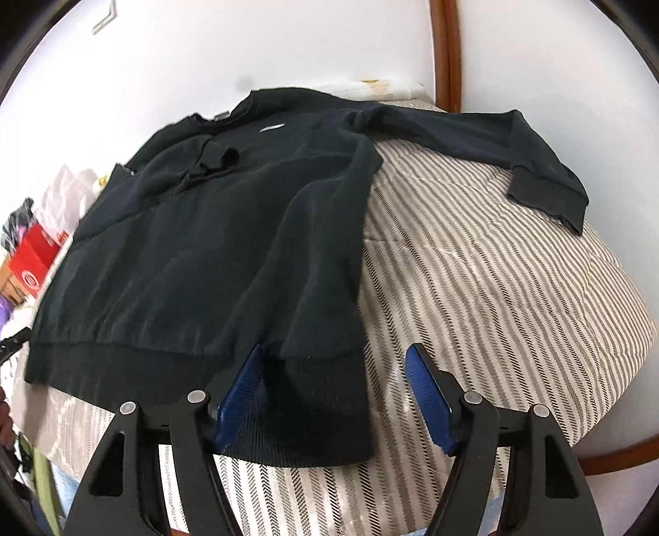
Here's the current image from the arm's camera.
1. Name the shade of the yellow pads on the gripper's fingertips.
The pads are blue, not yellow.
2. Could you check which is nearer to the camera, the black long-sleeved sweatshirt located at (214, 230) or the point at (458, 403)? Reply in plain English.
It's the point at (458, 403).
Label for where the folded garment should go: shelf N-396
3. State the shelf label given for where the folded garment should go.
The folded garment should go to shelf N-396.
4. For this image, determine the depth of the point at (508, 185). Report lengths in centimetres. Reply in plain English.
About 20.7cm.
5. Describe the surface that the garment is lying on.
It is lying on a padded, cushion-like surface covered in cream and dark striped fabric.
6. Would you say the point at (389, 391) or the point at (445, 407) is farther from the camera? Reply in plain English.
Farther: the point at (389, 391)
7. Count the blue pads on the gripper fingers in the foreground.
There are two blue pads on the gripper fingers in the foreground.
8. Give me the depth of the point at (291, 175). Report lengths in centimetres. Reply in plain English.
About 21.5cm from the camera.
